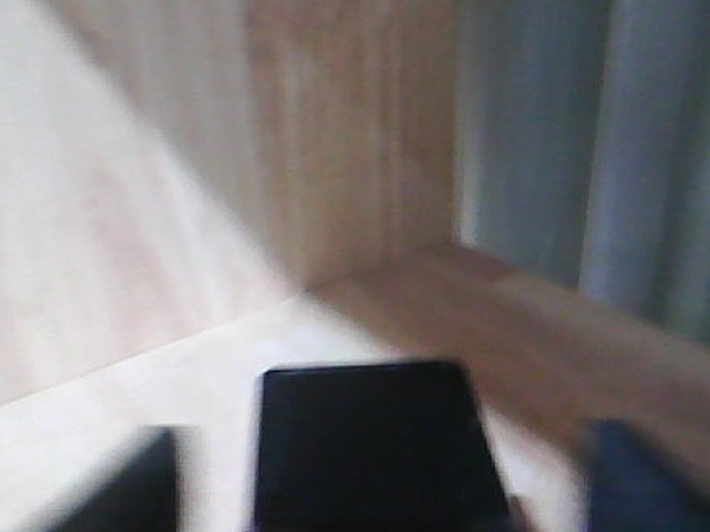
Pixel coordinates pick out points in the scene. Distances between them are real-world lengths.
Measured point to point, the point at <81, 385> and the point at <277, 156> are 11.6 cm apart.
The point at <160, 502> has a depth from the camera of 8.9 cm.
The range from the camera to the point at <125, 147> is 28.5 cm.
The real-world distance between the point at <125, 147> and the point at <610, 489> is approximately 23.1 cm.
The depth of the point at <80, 46> is 26.5 cm.
